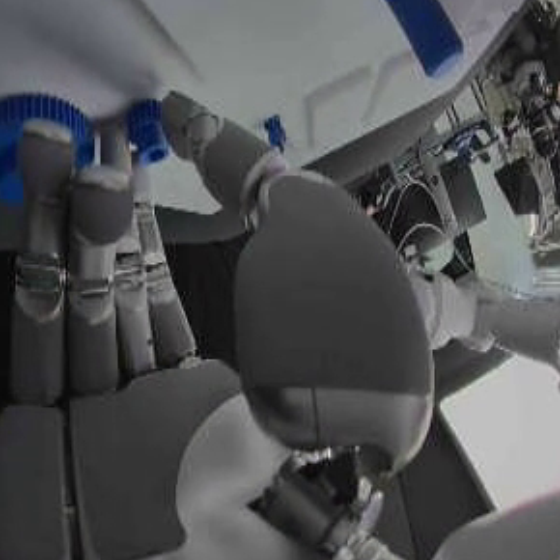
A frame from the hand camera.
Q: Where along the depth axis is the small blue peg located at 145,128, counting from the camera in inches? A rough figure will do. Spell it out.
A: Four inches.
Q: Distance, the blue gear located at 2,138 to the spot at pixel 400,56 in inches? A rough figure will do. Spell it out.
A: Nine inches.
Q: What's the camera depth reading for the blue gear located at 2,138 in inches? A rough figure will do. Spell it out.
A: Two inches.
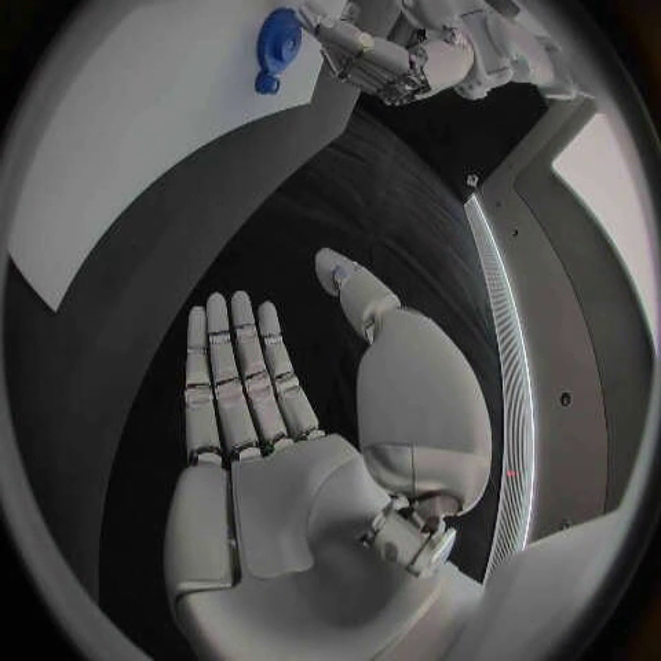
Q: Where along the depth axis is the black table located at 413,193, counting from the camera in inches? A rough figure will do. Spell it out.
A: Fifty inches.
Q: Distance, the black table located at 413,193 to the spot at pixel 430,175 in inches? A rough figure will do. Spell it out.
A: Thirty-seven inches.
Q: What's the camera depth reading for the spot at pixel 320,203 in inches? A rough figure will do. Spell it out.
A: Thirty-one inches.
